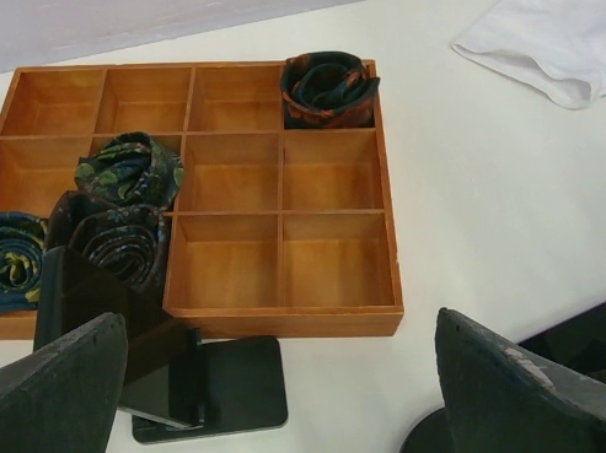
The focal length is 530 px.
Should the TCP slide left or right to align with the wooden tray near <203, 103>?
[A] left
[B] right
A

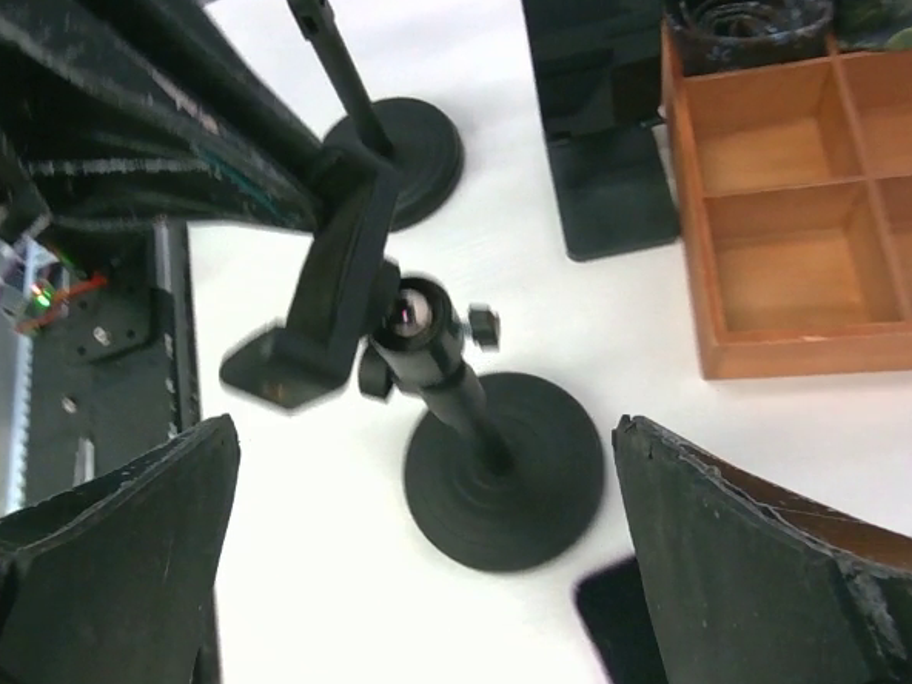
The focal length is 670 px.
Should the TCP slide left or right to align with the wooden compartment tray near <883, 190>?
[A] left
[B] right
B

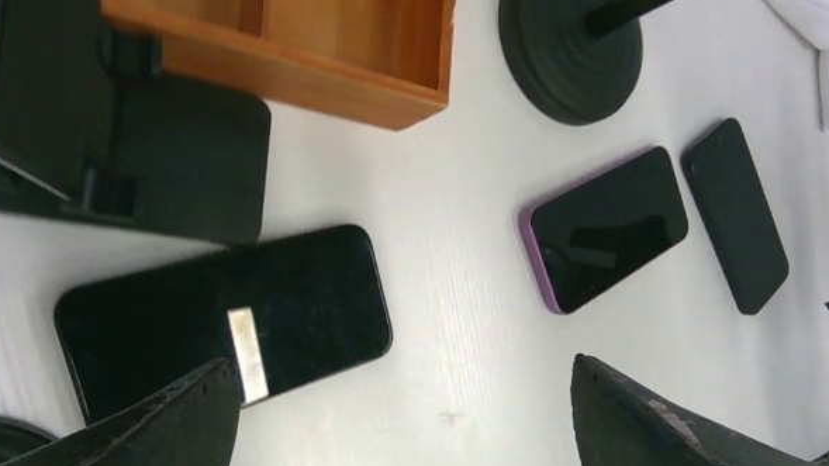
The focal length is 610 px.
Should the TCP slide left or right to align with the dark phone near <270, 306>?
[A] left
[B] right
A

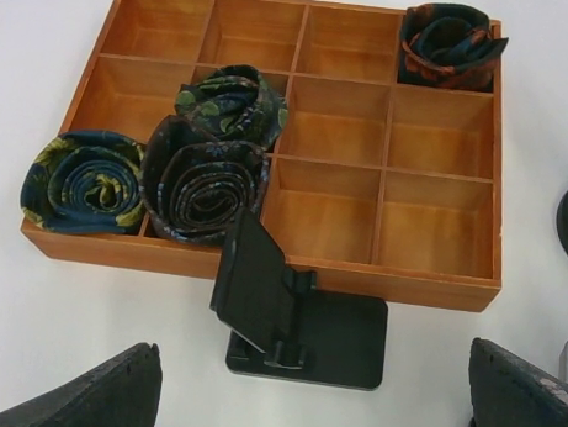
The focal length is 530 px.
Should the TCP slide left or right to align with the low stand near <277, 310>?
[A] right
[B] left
B

